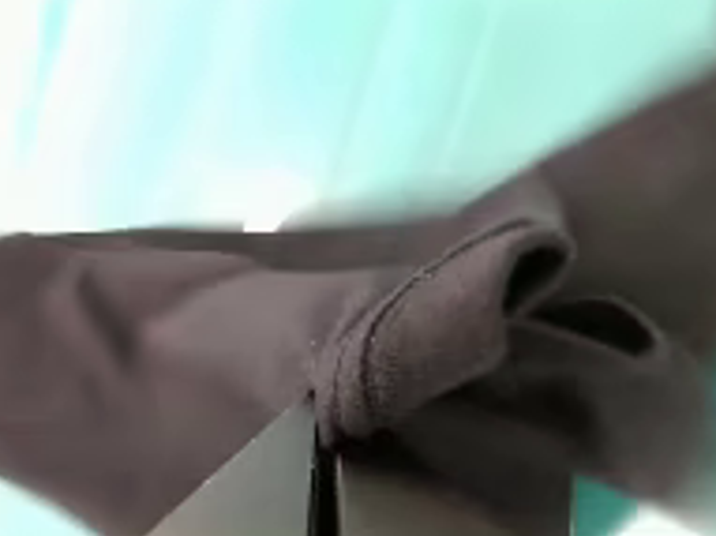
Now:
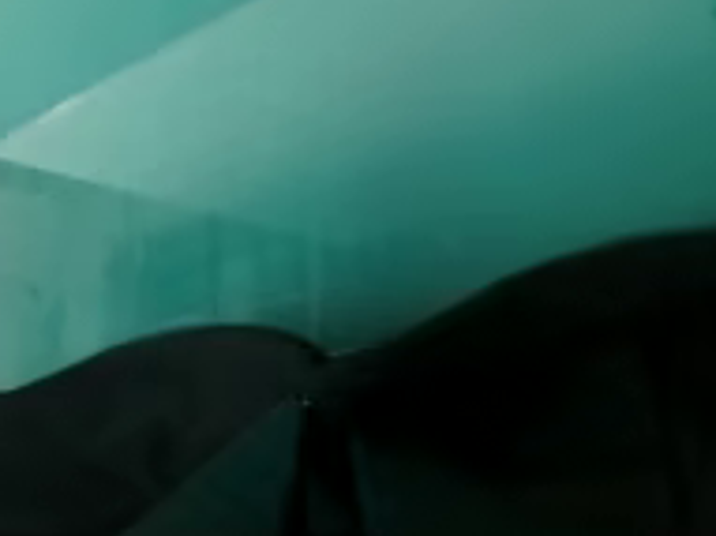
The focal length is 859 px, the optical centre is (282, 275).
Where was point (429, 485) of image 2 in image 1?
on the gripper
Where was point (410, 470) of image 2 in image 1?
on the gripper
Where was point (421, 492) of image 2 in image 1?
on the gripper
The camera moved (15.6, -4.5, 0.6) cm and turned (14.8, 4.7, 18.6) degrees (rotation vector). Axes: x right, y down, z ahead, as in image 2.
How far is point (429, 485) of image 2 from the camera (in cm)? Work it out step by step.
Match in image 1: it moves with the camera, so can't triangulate
Estimated depth ≈ 12.2 cm
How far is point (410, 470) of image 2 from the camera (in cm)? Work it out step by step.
Match in image 1: it moves with the camera, so can't triangulate
Estimated depth ≈ 12.8 cm
